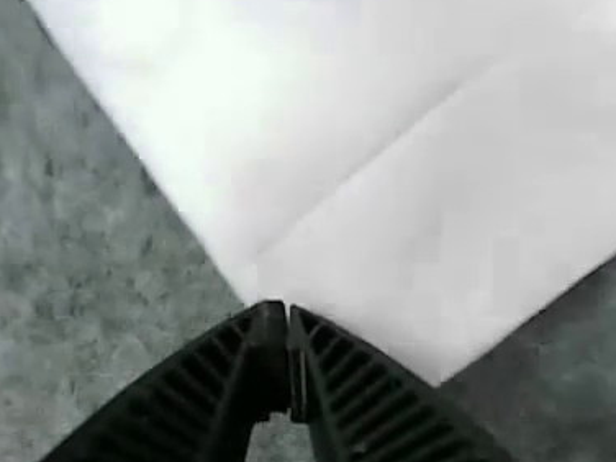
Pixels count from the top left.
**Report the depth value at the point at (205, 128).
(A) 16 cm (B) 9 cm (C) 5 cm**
A

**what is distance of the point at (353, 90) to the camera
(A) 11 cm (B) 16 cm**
B

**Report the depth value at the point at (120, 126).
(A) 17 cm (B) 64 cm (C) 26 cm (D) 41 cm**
A

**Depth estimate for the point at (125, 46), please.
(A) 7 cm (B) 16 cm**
B

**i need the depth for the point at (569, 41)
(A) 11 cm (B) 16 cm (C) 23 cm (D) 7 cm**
B

